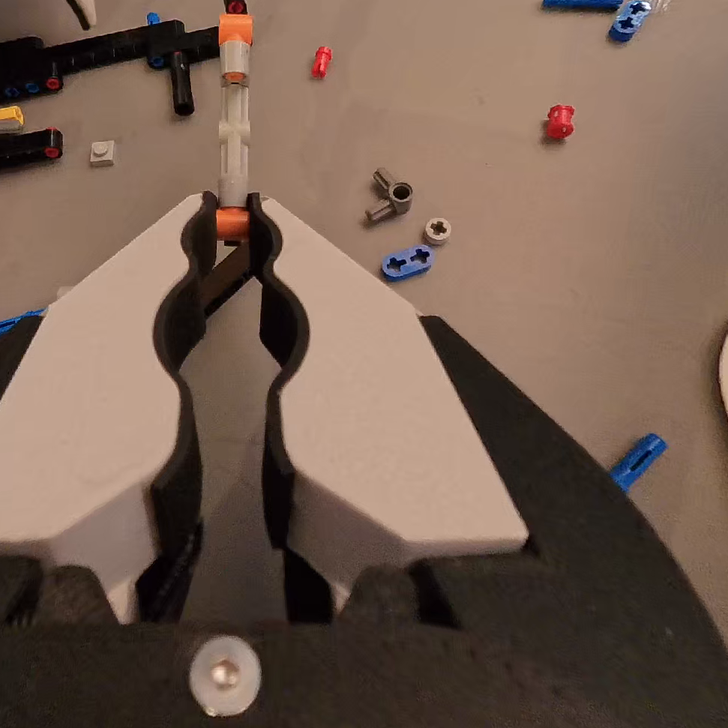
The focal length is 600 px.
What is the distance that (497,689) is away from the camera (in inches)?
2.27

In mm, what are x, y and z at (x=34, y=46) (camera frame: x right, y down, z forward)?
(-125, -121, 192)

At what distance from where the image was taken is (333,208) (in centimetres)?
18.9

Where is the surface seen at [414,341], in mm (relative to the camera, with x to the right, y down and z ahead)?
(6, -5, 94)

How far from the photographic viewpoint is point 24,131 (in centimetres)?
19.1

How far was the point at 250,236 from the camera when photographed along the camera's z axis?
133 millimetres

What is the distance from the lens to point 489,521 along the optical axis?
0.074 meters

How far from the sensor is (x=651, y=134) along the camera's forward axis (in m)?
0.200

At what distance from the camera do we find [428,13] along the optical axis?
8.25 inches

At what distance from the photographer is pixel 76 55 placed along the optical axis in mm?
191

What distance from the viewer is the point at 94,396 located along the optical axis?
2.99 inches
